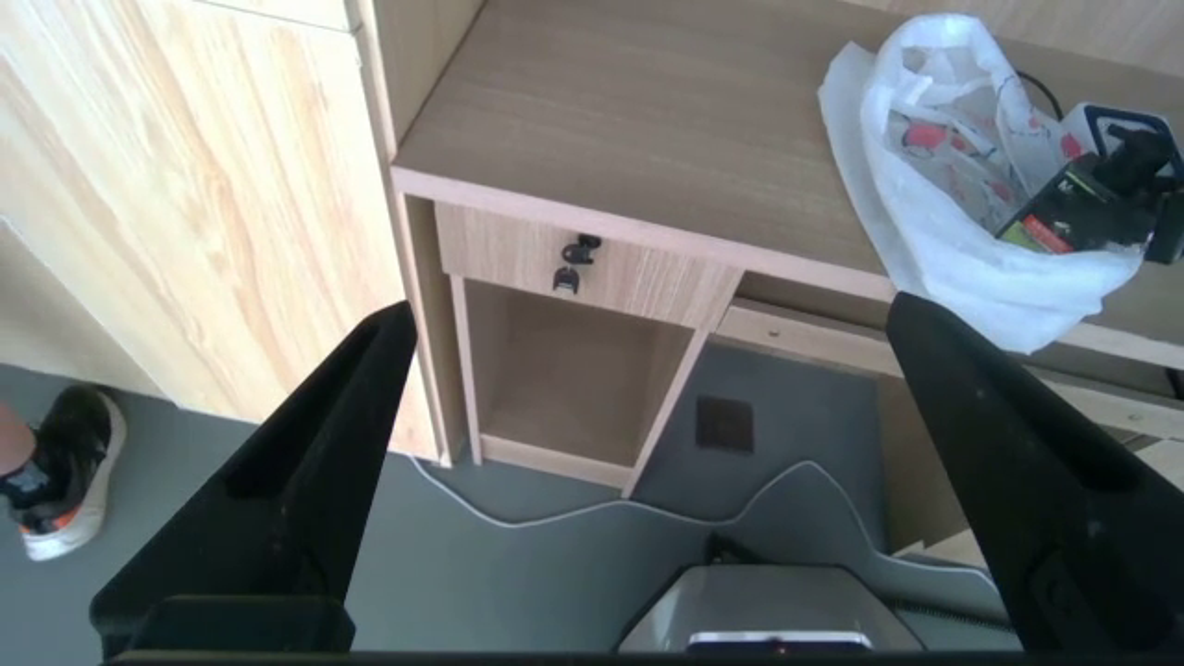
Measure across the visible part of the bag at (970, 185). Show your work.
True size ≈ 30.8 cm
Edge pixels: (889, 37), (1055, 338)
Size in pixels = √((1055 - 889)² + (338 - 37)²) = 344 px
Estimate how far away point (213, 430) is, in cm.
108.7
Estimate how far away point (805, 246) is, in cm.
50.8
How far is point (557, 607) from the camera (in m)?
0.99
